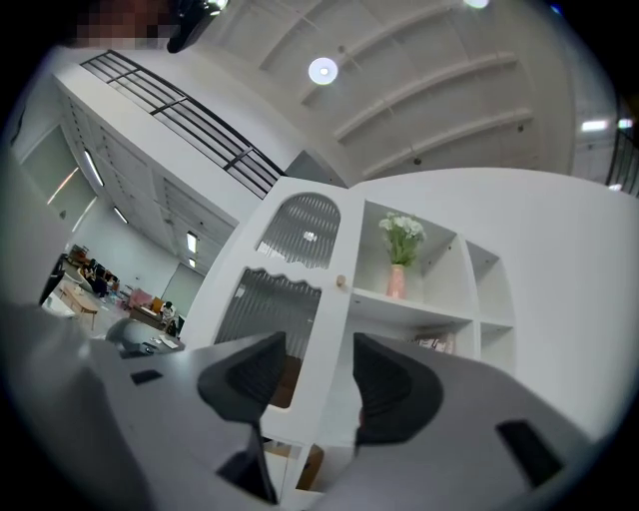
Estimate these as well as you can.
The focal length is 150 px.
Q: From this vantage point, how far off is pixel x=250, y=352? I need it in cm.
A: That's 6.3 cm.
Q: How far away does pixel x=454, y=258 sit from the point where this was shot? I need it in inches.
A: It's about 17.7 in away.
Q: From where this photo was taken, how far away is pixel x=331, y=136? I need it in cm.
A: Looks like 368.6 cm.
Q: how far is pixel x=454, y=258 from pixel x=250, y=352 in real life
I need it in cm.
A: Around 65.7 cm, point to point.
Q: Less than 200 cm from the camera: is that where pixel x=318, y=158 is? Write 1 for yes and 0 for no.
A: 0
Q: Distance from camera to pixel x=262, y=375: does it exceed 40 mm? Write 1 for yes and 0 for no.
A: 1
